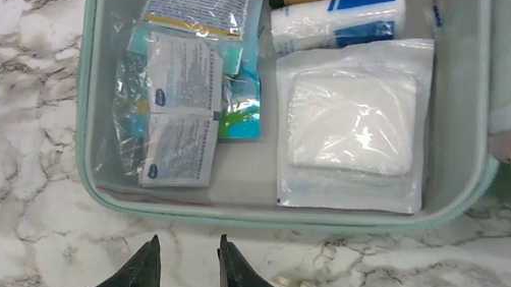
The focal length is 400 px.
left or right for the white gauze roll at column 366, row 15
right

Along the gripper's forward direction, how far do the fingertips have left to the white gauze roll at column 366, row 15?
~16.6 cm

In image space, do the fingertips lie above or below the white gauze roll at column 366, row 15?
below

